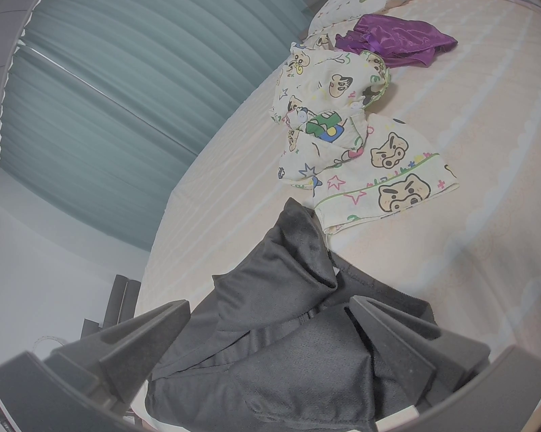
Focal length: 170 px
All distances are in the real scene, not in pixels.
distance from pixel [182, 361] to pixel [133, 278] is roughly 89 inches
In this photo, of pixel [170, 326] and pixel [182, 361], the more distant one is pixel [182, 361].
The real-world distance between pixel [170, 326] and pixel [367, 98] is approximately 12 inches.
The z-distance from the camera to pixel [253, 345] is 7 inches.
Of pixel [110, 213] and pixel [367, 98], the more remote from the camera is pixel [110, 213].
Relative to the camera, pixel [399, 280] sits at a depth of 5 inches.
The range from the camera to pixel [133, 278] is 70 inches.
